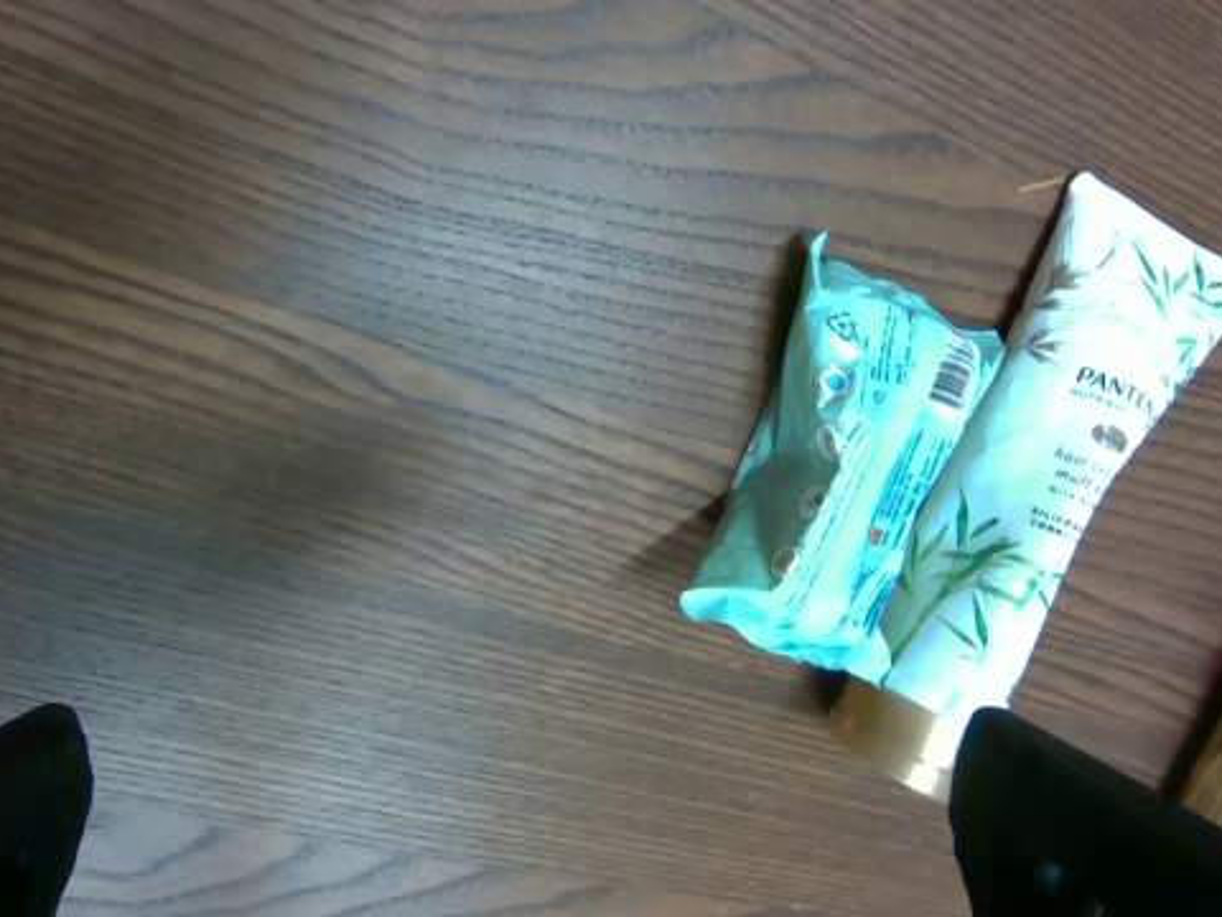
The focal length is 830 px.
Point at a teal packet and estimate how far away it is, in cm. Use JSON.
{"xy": [887, 370], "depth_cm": 24.6}
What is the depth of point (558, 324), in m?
0.250
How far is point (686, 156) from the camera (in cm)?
24.7
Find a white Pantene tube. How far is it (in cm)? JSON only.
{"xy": [1134, 301], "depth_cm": 27.5}
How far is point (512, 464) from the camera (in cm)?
25.6
